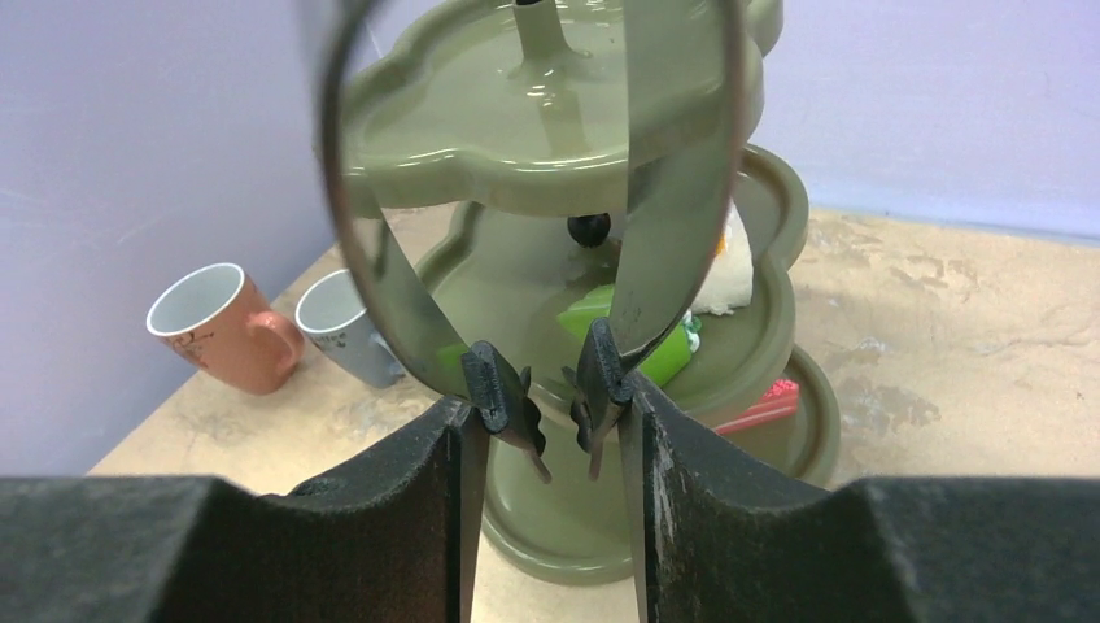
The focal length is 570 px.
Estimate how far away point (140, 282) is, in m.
0.537
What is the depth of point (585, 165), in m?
0.174
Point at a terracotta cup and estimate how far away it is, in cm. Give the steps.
Location: (212, 317)
Edges: (174, 284), (290, 371)
Apparent span = √((290 − 174)² + (371 − 284)²) = 145 px
Physical span ≈ 11.8 cm
Distance = focal length × physical span / apparent span = 570 × 11.8 / 145 = 46.4 cm
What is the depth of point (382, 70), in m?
0.263
